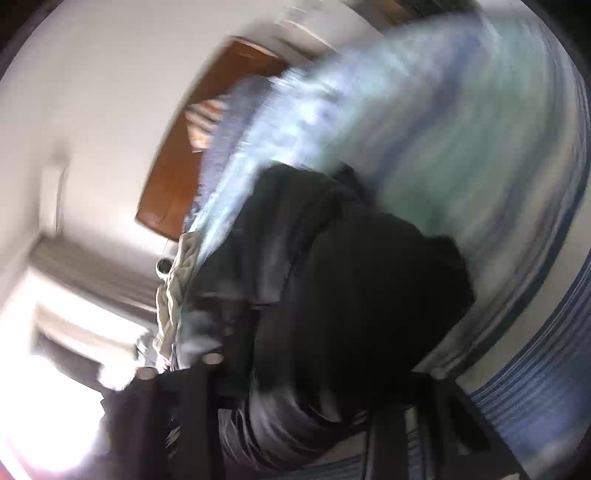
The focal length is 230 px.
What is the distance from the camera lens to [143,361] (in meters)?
1.590

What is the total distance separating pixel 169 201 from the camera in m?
1.599

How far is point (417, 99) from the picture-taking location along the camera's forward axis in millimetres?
156

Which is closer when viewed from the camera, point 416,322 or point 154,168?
point 416,322

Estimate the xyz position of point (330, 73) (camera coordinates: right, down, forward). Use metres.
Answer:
(0.079, -0.377, 0.354)

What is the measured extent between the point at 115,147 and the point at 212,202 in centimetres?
127.9

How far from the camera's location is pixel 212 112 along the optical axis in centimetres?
122.9

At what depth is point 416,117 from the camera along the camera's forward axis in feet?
0.492

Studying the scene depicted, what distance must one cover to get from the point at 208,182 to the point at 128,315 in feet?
5.326

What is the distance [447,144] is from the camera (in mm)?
115

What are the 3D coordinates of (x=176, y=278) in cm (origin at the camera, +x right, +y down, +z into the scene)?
(-48.0, 9.9, 83.3)

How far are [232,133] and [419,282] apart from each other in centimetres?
136.0

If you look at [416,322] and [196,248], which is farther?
[196,248]

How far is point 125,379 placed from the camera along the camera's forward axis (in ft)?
6.153

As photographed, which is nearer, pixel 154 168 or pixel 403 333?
pixel 403 333

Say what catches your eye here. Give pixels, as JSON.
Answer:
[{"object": "jacket", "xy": [351, 277]}]

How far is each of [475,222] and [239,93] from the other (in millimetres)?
1461

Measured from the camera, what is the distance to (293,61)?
1.218 metres
